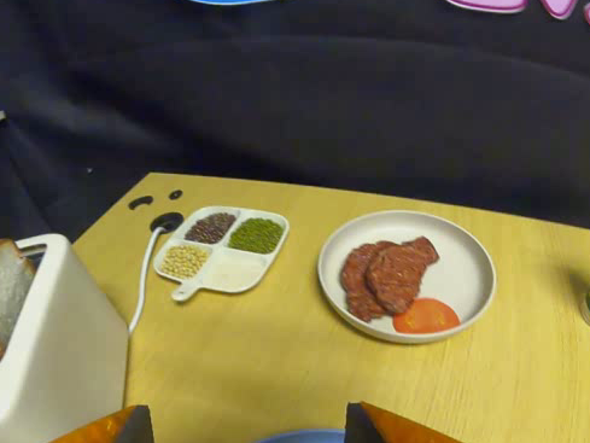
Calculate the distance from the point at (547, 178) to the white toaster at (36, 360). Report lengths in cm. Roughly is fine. Approximately 67 centimeters.
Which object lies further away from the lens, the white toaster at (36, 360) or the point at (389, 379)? The more distant is the point at (389, 379).
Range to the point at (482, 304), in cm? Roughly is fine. Around 38 centimeters.
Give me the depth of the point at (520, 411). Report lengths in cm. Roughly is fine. The point at (520, 411) sits about 29 centimeters away.
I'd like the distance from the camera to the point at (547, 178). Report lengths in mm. 520 millimeters or so.
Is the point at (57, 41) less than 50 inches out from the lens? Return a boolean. True
